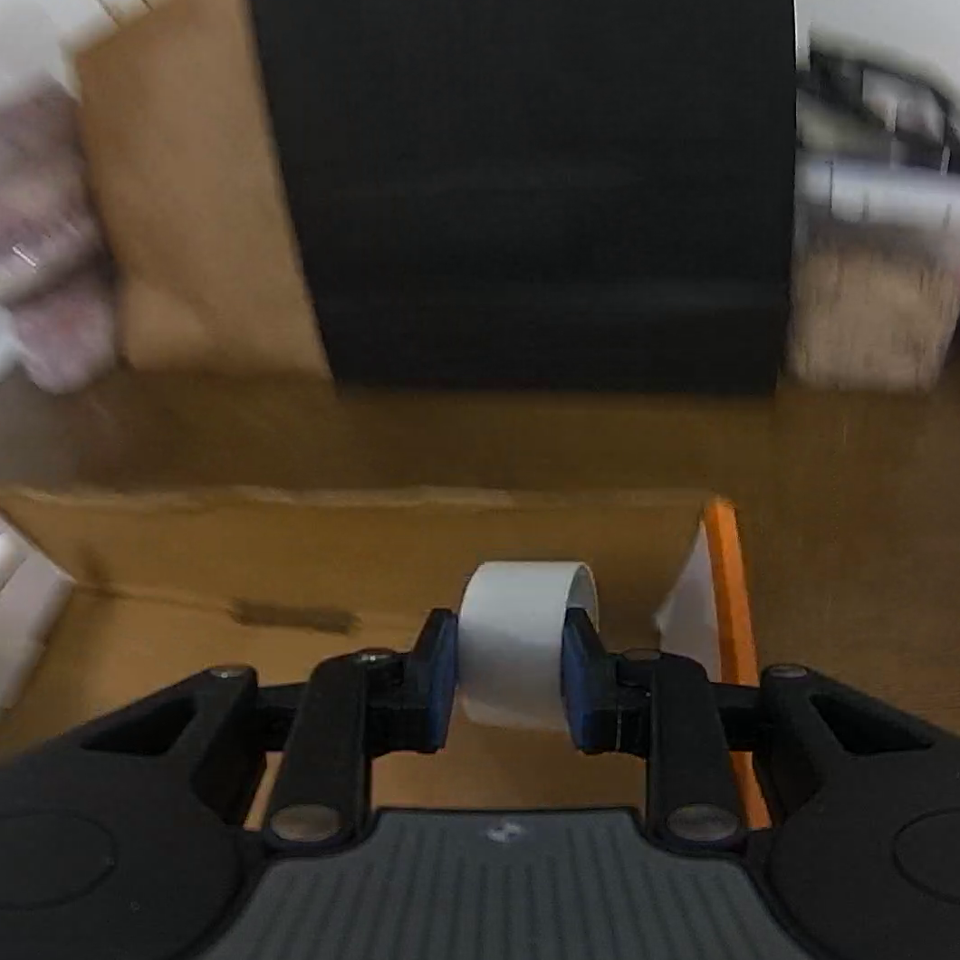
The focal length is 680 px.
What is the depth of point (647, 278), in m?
0.307
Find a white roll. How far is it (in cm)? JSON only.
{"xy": [513, 607], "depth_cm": 13.6}
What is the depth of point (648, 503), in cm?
20.1
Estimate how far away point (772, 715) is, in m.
0.082
